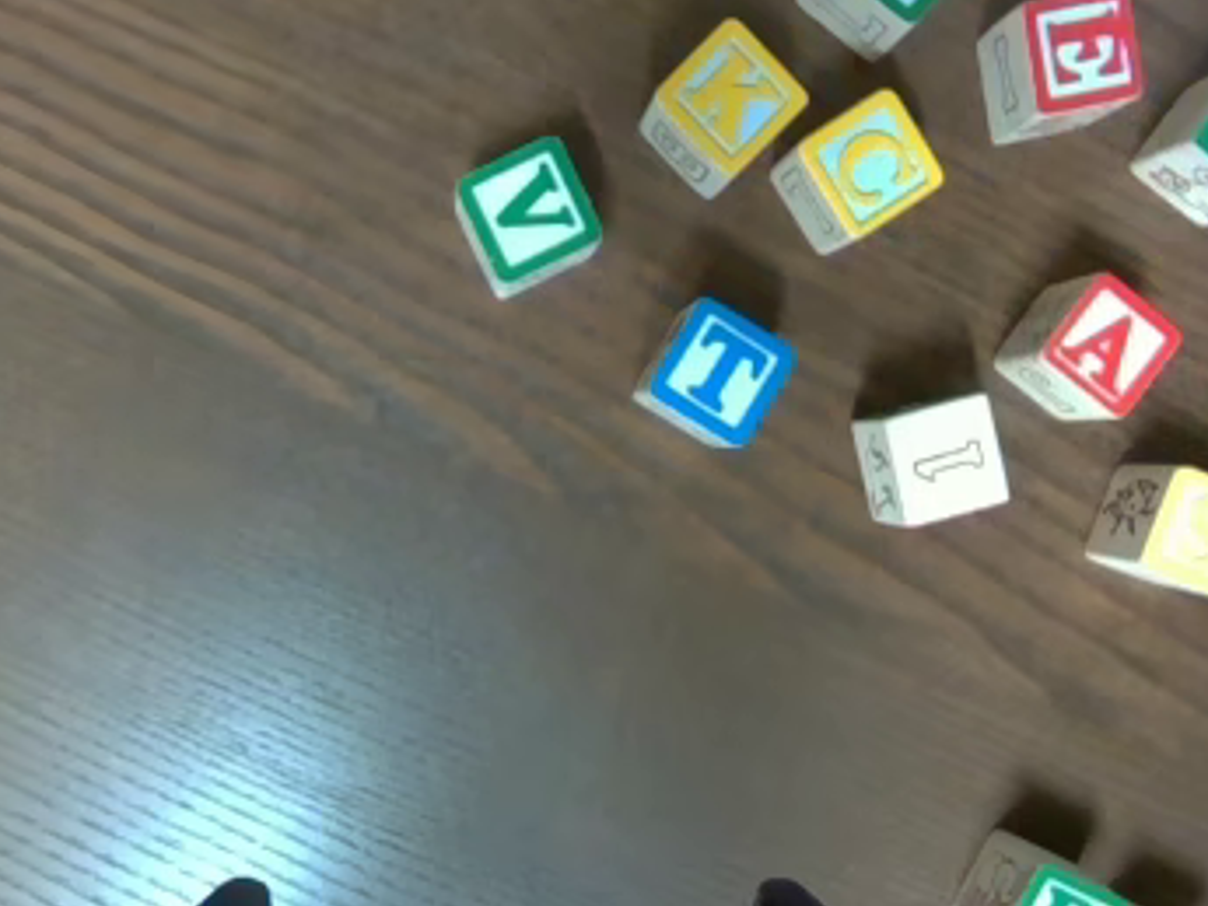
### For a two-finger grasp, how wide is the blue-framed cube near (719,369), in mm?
About 33 mm, judging by the image.

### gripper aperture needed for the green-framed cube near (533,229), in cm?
About 3.3 cm.

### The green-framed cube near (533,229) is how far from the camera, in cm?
About 29.6 cm.

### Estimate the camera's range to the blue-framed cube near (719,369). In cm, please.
About 30.0 cm.

